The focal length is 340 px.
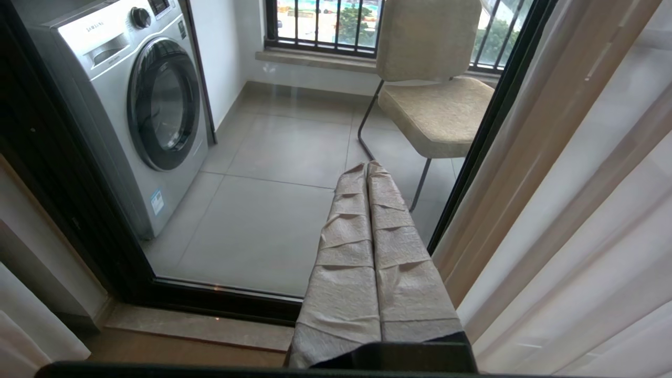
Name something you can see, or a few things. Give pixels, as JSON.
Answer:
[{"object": "balcony door", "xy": [228, 297]}]

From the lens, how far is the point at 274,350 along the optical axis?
106.8 centimetres
